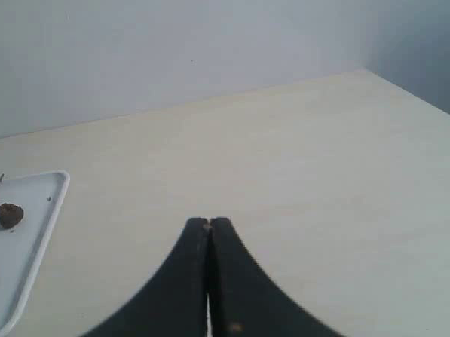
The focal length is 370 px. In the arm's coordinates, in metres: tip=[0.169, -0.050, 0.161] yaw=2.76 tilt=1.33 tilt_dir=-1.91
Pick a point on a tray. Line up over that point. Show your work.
Tray: pixel (15, 252)
Spot straight below the gripper: below the image
Gap right in the image ≈ -0.232 m
Gap up in the image ≈ 0.183 m
Image right, in the arm's axes = (cos(yaw), sin(yaw)) = (cos(2.76), sin(2.76)) = (-0.928, 0.372)
Image up, in the arm's axes = (-sin(yaw), cos(yaw)) = (-0.372, -0.928)
Move = gap right * image right + gap up * image up = -0.232 * (-0.928, 0.372) + 0.183 * (-0.372, -0.928) = (0.147, -0.256) m
New position = tip + move = (0.169, -0.050) + (0.147, -0.256) = (0.316, -0.306) m
Length of the move = sqrt(0.147^2 + (-0.256)^2) = 0.295 m
Lined up already (within 0.02 m)? 0.295 >= 0.02, so no
